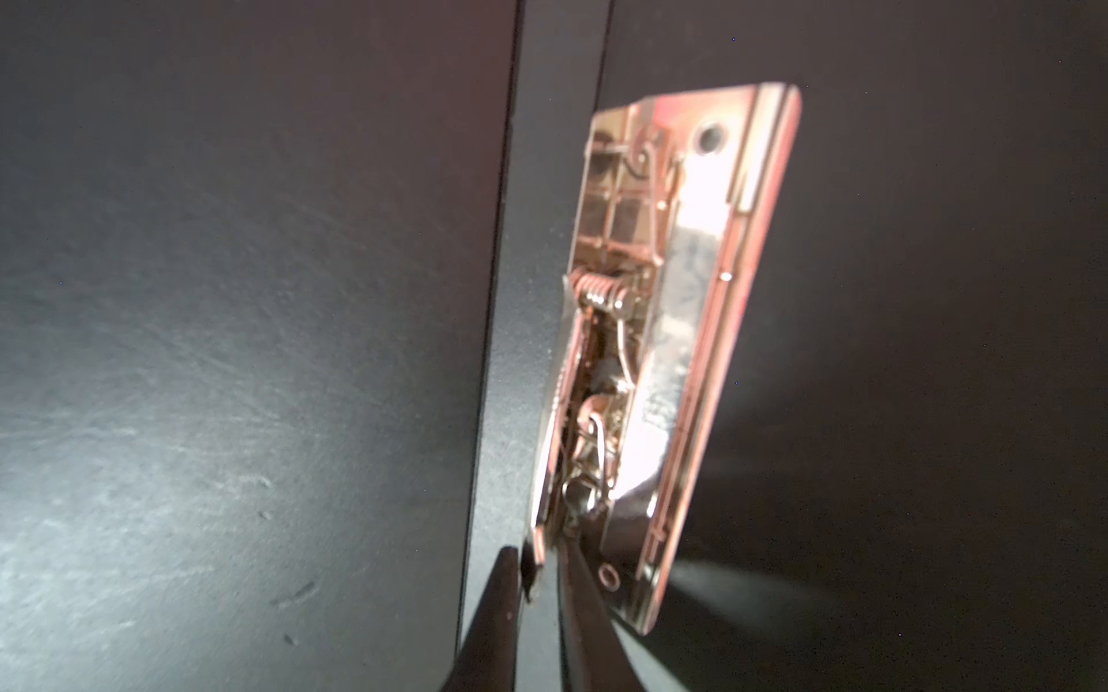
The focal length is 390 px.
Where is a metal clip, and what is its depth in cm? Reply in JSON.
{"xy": [687, 157], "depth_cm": 6.9}
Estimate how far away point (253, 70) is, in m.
0.068
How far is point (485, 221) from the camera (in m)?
0.096
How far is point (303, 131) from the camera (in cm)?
7.4
